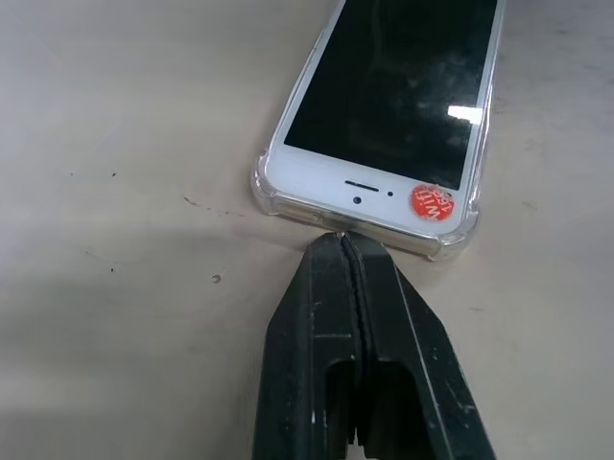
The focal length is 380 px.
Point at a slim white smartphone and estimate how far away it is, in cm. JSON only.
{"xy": [374, 153], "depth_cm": 10.6}
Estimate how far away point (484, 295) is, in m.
0.098
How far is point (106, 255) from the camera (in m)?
0.102
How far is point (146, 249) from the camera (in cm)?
10.3
